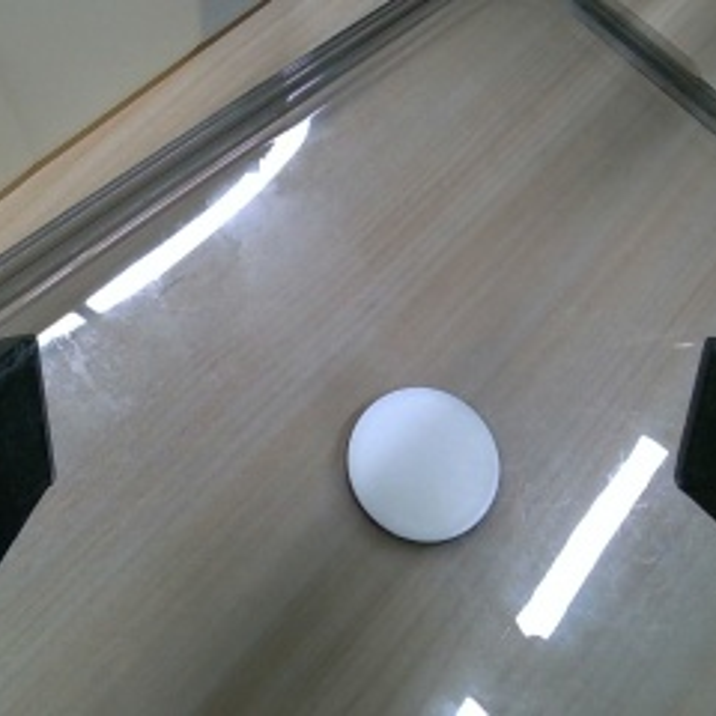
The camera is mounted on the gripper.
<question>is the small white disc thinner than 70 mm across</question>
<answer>Yes.</answer>
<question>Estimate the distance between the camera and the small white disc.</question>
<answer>Approx. 148 mm.</answer>
